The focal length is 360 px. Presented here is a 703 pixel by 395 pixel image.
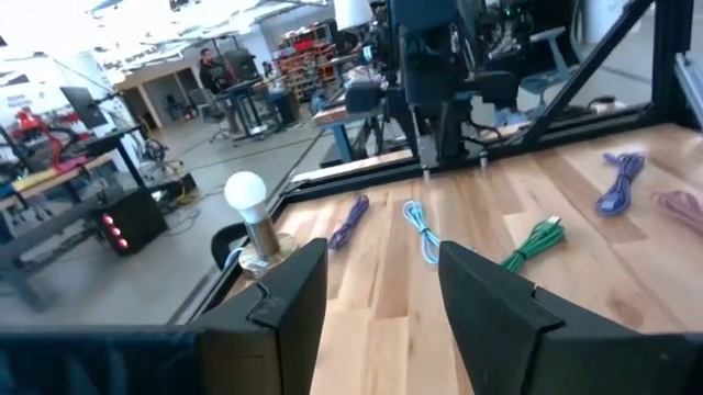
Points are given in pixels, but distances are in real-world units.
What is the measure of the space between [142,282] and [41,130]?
2.03 meters

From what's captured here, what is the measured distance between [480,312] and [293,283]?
4.2 centimetres

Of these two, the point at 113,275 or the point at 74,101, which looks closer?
the point at 113,275

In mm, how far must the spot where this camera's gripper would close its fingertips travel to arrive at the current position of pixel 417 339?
286

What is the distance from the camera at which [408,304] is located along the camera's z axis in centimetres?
41.2

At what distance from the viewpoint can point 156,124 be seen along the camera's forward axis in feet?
17.43

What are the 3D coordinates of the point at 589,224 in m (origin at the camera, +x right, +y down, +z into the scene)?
(0.294, 0.030, 0.440)

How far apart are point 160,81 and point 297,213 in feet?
18.74

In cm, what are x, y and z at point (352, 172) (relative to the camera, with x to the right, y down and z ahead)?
(-0.5, -6.4, 82.0)

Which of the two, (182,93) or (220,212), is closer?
(220,212)

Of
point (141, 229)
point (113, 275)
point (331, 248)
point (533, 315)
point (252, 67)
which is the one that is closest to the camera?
point (533, 315)

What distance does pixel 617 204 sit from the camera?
446 millimetres

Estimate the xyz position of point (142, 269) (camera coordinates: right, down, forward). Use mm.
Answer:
(-1853, 601, 3088)

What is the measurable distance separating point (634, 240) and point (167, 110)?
242.18 inches

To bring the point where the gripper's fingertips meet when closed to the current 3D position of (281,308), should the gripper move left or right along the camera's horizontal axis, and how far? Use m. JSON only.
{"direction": "left", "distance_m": 0.023}

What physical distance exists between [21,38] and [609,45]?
562.8 centimetres

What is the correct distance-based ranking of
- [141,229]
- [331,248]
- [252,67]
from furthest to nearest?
[252,67] > [141,229] > [331,248]

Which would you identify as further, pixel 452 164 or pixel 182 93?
pixel 182 93

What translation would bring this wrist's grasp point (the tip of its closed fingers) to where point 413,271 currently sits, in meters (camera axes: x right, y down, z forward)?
(0.067, 0.073, 0.354)

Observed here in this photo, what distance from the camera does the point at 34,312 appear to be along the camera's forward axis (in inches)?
115.30

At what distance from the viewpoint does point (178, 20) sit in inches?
198.26

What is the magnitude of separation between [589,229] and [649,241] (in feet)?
0.20

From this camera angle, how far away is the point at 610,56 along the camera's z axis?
0.59 metres

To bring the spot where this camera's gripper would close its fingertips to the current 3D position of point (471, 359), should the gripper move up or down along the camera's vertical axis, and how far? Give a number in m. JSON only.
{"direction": "down", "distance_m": 0.019}

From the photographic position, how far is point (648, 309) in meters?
0.31

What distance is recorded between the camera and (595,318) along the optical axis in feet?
0.20

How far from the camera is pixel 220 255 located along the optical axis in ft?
2.17
